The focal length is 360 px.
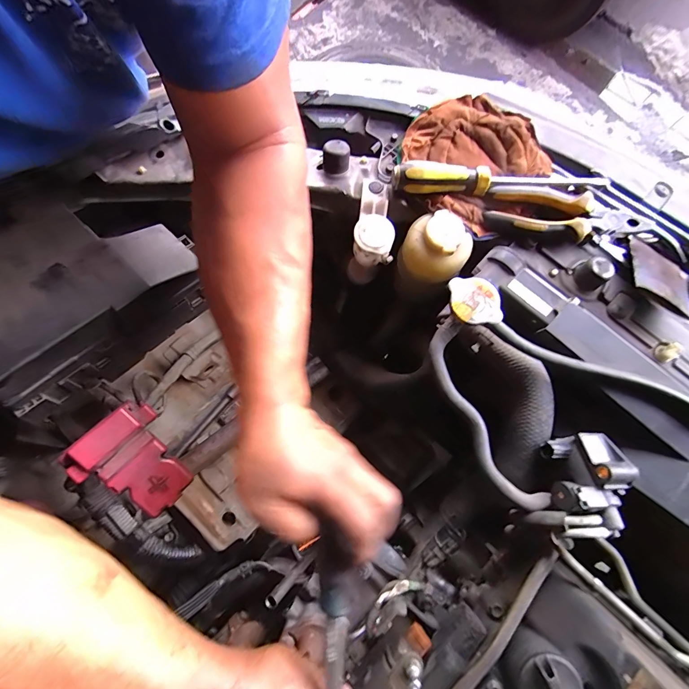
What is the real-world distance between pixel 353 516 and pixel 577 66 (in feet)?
8.784

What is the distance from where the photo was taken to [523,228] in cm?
39.2

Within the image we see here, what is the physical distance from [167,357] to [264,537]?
35.1 cm

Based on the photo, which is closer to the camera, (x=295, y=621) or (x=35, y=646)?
(x=35, y=646)

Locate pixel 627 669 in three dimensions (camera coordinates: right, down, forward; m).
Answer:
(0.214, 0.246, 0.271)

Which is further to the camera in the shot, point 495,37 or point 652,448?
point 495,37

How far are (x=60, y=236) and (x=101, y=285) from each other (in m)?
0.069

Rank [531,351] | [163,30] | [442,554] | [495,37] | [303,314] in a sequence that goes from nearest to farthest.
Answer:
1. [163,30]
2. [303,314]
3. [531,351]
4. [442,554]
5. [495,37]

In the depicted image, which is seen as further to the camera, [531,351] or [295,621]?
[295,621]

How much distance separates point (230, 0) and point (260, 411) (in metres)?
0.242

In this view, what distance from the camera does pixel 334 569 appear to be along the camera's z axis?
0.877ft

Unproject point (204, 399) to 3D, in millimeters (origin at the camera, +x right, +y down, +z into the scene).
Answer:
(-211, 84, 541)

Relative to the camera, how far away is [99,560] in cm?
24.3

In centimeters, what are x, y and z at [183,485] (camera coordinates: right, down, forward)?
(-15.2, 13.3, 33.8)

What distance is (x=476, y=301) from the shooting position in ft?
1.103

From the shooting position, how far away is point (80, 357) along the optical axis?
341 millimetres

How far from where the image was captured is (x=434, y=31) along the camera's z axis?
182.2 centimetres

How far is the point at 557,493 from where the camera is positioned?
12.64 inches

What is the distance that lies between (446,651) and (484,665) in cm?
3.6

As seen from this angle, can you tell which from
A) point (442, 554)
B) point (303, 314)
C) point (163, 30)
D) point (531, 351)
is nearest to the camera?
point (163, 30)

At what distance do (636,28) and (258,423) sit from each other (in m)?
2.635

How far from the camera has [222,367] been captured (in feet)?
1.746

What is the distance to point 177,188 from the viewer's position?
1.293 ft
